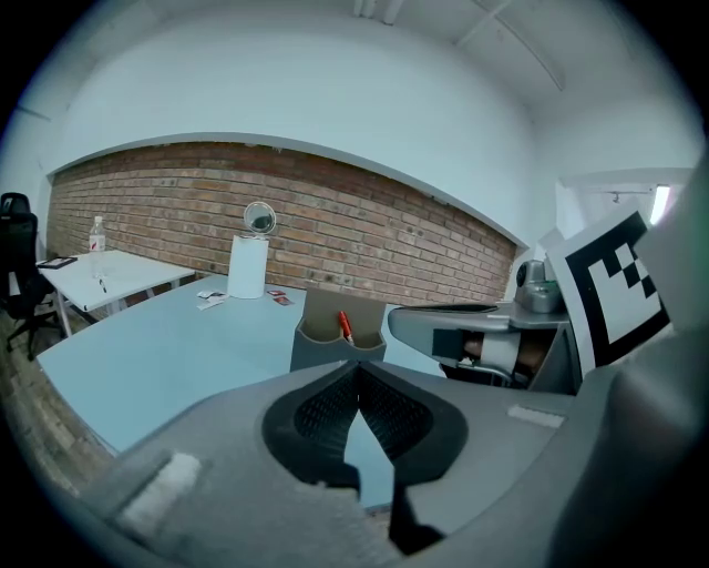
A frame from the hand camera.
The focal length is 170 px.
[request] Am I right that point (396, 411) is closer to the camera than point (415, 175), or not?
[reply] yes
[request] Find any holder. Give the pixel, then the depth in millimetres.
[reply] (338, 341), 263 mm
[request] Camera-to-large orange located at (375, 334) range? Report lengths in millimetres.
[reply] I can't see the large orange here.
